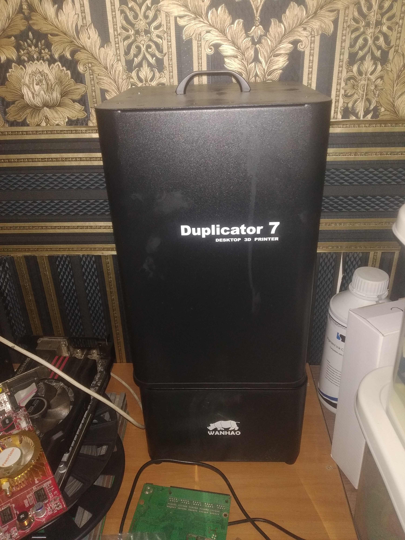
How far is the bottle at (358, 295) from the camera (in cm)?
57.2
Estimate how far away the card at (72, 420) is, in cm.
45.1
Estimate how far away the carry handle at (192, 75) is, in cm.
40.0
